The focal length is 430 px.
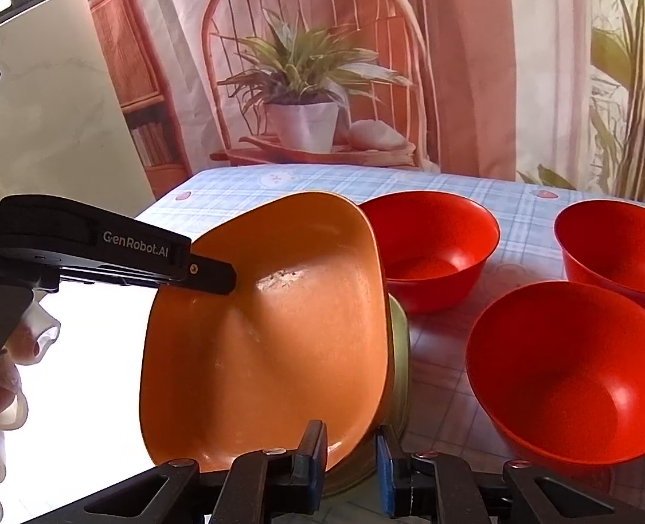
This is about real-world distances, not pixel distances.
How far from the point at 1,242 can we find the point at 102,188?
113.5 cm

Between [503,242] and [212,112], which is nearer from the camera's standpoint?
[503,242]

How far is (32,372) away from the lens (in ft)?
1.147

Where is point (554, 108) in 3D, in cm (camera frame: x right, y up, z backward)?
(28.2, 20.6, -46.2)

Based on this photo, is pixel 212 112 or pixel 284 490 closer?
pixel 284 490

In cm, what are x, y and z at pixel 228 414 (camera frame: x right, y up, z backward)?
(-4.5, -7.0, -18.9)

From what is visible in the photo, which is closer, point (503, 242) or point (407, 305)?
point (407, 305)

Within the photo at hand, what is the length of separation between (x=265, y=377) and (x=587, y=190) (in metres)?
0.509

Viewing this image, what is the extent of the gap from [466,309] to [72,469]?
0.311 m

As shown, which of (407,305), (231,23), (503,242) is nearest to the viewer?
(407,305)

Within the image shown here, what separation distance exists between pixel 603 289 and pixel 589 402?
67 millimetres

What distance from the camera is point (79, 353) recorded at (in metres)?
0.354

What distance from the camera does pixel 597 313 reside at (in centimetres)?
21.5

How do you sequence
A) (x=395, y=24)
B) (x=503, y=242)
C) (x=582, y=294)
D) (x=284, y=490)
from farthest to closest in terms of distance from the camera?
1. (x=395, y=24)
2. (x=503, y=242)
3. (x=582, y=294)
4. (x=284, y=490)

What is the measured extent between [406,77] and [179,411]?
51.7cm

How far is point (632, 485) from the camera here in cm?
15.9

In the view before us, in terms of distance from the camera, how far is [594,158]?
464 millimetres

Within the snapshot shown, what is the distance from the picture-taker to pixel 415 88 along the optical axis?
0.553 metres

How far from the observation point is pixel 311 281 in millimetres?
203

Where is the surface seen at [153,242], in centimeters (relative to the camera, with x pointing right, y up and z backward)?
(-7.0, 1.0, -17.0)

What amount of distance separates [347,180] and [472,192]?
0.151 metres

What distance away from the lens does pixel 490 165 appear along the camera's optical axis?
56.6 centimetres

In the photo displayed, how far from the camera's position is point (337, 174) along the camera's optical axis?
0.541 m
